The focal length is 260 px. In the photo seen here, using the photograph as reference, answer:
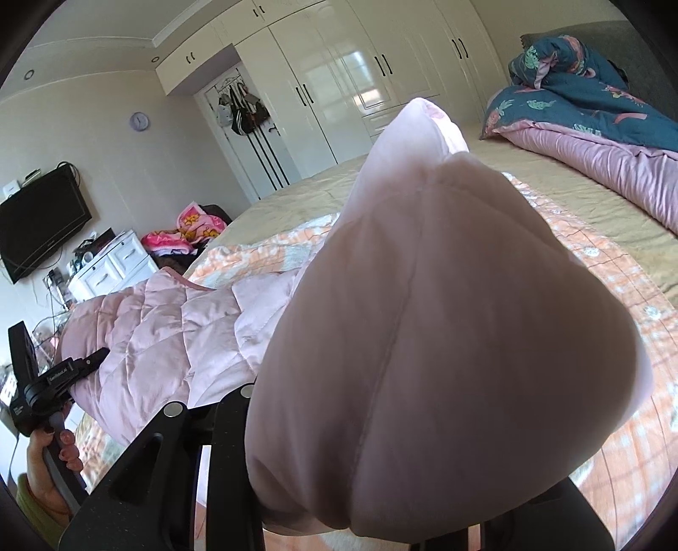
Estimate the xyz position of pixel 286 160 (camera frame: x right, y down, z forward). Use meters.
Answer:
(-0.614, -1.421, 2.864)

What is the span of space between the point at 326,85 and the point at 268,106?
0.602m

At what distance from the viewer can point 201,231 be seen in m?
1.985

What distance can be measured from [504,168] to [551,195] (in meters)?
0.239

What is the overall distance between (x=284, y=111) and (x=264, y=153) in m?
0.858

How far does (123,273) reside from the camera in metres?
1.177

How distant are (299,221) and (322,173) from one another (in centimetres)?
77.6

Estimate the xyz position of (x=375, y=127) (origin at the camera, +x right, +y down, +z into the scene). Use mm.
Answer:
(354, -1405, 2119)

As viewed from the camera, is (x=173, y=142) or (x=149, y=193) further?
(x=173, y=142)

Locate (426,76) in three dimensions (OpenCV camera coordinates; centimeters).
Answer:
(80.7, -183.6, 173.1)

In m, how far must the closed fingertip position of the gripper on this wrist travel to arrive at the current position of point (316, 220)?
0.575

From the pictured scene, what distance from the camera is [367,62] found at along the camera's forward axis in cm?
173.6

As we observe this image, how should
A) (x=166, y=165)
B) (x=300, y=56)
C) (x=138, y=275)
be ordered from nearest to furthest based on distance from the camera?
(x=138, y=275) < (x=300, y=56) < (x=166, y=165)

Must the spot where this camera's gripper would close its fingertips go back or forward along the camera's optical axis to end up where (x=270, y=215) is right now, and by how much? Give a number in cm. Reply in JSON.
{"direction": "forward", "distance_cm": 93.4}

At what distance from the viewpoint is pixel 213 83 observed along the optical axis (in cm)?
229.9

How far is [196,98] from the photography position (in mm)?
2428

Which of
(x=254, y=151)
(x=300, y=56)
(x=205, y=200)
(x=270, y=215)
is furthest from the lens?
(x=254, y=151)

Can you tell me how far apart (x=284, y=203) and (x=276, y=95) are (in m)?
1.698

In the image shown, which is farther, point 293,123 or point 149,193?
point 293,123

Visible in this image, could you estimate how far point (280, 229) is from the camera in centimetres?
81.5

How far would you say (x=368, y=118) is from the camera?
2070 millimetres

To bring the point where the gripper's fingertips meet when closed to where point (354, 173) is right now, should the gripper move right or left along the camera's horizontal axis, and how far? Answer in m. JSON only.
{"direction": "right", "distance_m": 0.074}

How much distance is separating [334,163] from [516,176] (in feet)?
7.003

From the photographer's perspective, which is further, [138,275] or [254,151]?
[254,151]

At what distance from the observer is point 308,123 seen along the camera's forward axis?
7.091 ft

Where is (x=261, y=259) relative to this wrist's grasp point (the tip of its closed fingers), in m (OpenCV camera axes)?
(-0.193, -0.086, 0.510)

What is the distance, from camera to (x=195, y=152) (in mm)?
2419
